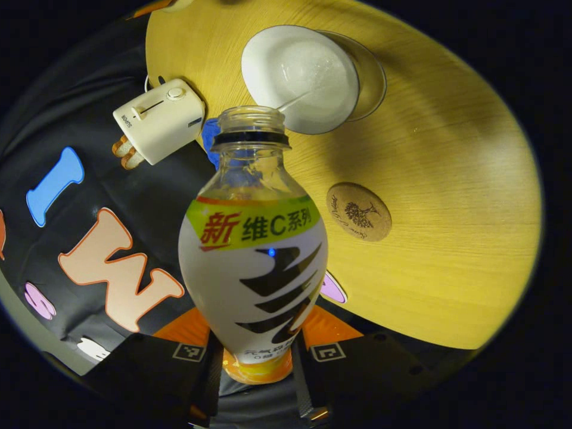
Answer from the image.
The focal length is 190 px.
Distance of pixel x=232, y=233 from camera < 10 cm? yes
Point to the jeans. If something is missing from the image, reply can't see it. can't see it
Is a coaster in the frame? yes
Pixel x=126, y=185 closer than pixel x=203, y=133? no
